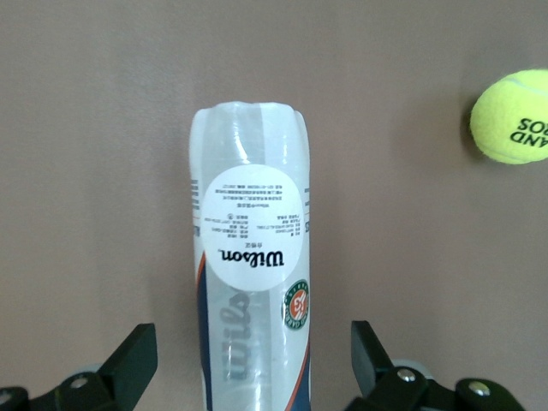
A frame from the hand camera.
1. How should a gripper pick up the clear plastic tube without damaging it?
Close gently around its sides, since the thin plastic could dent if squeezed too hard.
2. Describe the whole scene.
A clear plastic tube with a white round label and dark blue and orange trim lies or stands on a plain greyish-brown surface. A yellow-green tennis ball is at the right edge, partly cut off. Two black gripper fingers reach in from the bottom corners.
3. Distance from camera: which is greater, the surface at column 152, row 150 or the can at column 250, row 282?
The surface at column 152, row 150, it's more distant.
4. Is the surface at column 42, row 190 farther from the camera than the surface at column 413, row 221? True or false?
False.
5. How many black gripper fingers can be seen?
Two
